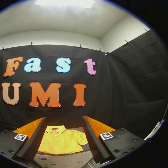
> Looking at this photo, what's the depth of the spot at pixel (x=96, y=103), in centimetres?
96.7 centimetres
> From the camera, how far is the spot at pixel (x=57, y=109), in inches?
31.2 inches
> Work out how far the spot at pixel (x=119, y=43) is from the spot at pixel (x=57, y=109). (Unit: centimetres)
178.4 centimetres
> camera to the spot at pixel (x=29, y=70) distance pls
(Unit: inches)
29.3 inches
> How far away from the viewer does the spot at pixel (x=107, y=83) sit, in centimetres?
104.1 centimetres
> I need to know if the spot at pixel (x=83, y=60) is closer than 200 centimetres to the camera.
yes
